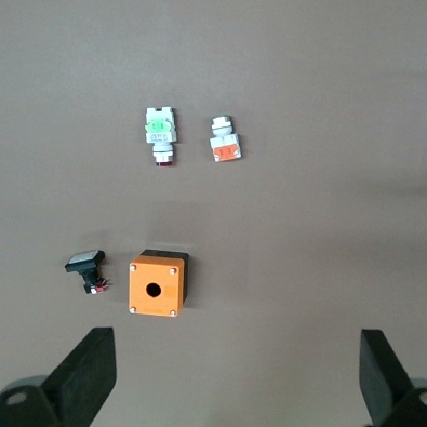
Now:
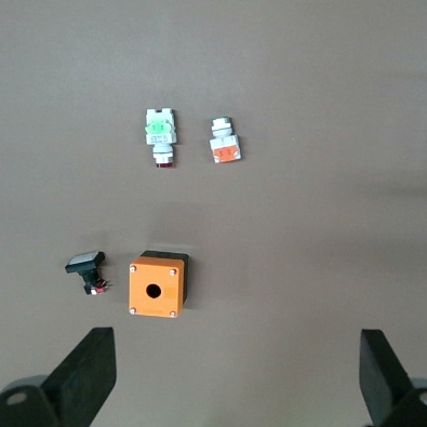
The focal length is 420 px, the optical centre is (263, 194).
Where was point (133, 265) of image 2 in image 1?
[133, 264]
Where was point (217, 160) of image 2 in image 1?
[217, 159]
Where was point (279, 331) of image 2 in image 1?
[279, 330]
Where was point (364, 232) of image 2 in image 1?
[365, 232]
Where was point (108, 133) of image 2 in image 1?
[108, 132]
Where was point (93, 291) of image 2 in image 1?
[93, 290]
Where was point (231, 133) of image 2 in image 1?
[232, 132]
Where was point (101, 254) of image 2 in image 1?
[100, 253]
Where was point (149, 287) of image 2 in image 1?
[149, 285]
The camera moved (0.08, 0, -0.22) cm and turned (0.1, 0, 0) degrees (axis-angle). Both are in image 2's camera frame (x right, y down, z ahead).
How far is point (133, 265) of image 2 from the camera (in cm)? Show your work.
Same point in image 1: (133, 264)
Lens distortion: small
Corrected for the turn = (133, 264) rotated by (-0.1, 0, 0) degrees = (133, 265)
Parallax in x = 133 - 133 = 0 px, too small to triangulate
Depth by eye ≈ 59.4 cm
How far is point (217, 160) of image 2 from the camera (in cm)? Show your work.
Same point in image 1: (217, 159)
Lens distortion: small
Corrected for the turn = (217, 159) rotated by (-0.1, 0, 0) degrees = (217, 160)
Parallax in x = 217 - 217 = 0 px, too small to triangulate
Depth by eye ≈ 59.7 cm
